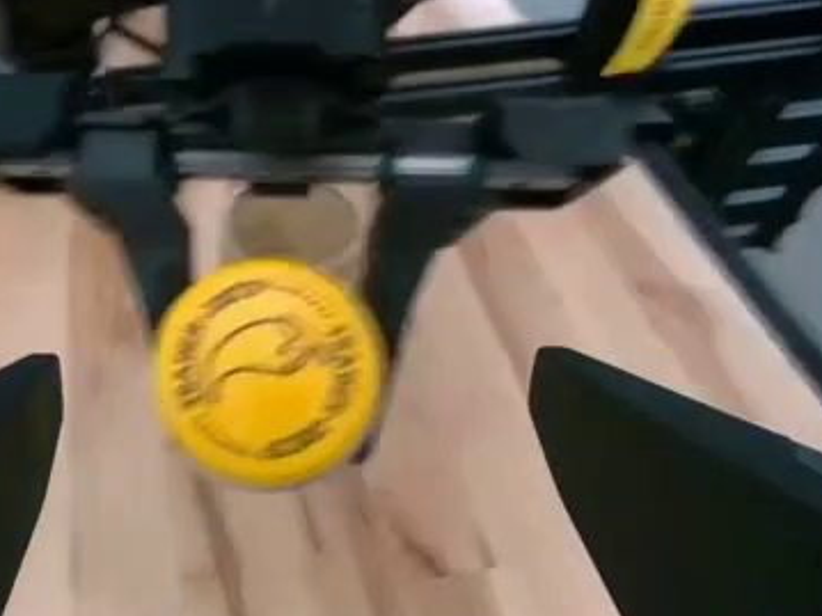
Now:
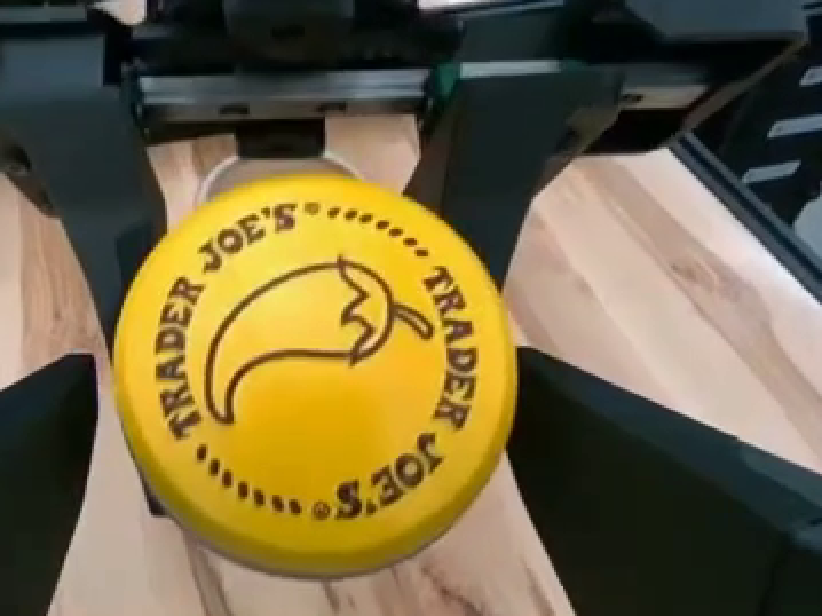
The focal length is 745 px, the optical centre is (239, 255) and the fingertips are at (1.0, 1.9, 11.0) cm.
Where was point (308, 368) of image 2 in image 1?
[256, 378]
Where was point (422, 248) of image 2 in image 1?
[328, 313]
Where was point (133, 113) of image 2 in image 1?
[172, 183]
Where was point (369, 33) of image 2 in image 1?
[337, 136]
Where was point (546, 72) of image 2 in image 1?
[452, 173]
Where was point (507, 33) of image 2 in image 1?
[440, 134]
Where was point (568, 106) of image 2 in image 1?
[459, 203]
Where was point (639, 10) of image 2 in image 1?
[513, 142]
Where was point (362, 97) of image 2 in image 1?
[330, 174]
